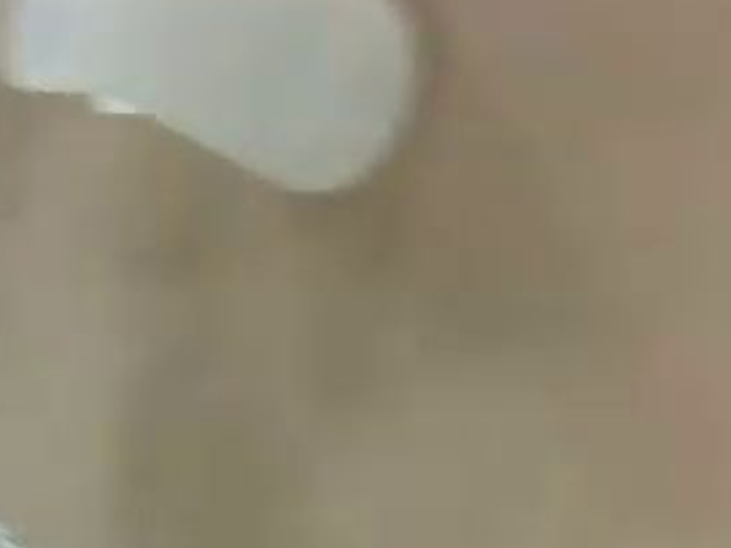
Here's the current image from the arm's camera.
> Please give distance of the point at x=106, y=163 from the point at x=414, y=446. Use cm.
27.4cm
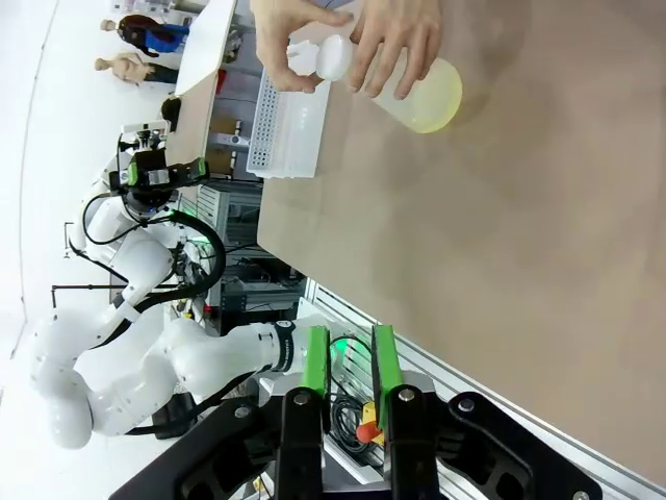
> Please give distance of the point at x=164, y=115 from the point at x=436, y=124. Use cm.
213.2cm
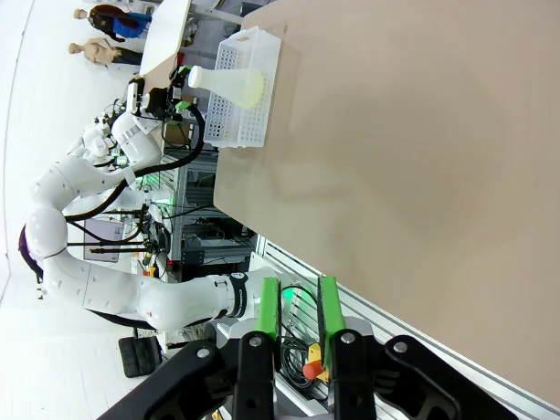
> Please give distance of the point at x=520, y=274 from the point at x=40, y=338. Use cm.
398.7cm
